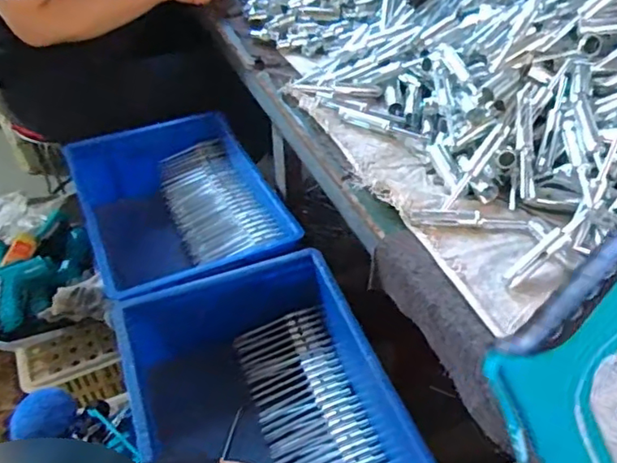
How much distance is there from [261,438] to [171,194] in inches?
19.95

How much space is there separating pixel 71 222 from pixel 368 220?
0.605 meters

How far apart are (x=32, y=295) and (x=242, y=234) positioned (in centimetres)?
34.9

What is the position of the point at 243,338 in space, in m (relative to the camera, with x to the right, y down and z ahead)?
(-0.098, 0.162, 0.878)

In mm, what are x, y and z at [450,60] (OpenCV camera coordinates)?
(181, -217, 735)

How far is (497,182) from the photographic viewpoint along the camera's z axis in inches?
25.89

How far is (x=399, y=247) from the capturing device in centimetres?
60.3

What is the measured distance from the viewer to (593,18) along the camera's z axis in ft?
2.290

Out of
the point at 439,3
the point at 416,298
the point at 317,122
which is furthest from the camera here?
the point at 439,3

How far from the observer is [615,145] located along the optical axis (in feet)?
1.994

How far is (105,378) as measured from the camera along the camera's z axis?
91.0 cm

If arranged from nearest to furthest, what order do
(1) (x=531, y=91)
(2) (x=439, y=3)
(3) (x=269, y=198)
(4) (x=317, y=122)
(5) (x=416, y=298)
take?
(5) (x=416, y=298), (1) (x=531, y=91), (4) (x=317, y=122), (2) (x=439, y=3), (3) (x=269, y=198)

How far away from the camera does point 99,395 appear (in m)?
0.909

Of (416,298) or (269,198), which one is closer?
(416,298)

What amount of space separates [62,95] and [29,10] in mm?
251

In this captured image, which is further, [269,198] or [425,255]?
[269,198]

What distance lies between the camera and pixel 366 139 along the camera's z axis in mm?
747

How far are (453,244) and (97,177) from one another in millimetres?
736

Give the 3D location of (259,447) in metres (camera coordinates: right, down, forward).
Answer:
(-0.065, 0.287, 0.768)

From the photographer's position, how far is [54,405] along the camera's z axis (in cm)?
74.8

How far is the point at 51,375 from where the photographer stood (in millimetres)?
878

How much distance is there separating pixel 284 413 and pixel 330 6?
0.644m

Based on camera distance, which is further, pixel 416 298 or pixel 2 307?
pixel 2 307
